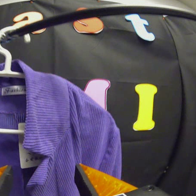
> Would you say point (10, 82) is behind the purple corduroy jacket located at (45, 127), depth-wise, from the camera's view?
Yes
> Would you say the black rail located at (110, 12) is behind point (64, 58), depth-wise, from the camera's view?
No
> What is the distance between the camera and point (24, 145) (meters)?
0.118
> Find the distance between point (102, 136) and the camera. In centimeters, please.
22.1
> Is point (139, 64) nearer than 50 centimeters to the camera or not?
No
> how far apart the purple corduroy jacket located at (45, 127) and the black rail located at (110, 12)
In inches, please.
7.2
